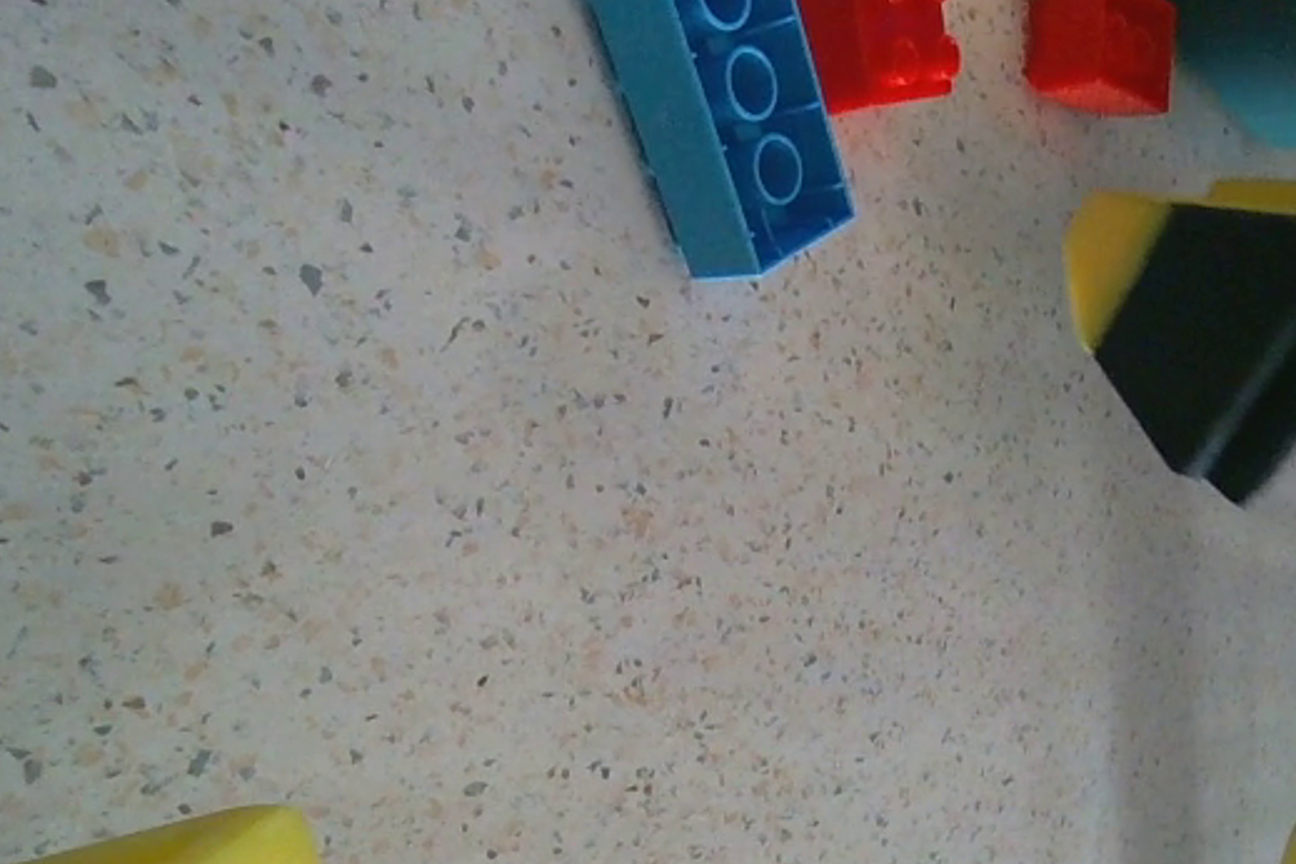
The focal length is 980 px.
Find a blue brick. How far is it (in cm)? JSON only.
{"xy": [722, 83], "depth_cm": 17.4}
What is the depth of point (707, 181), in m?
0.177
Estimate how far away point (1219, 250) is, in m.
0.191
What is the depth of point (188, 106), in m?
0.133
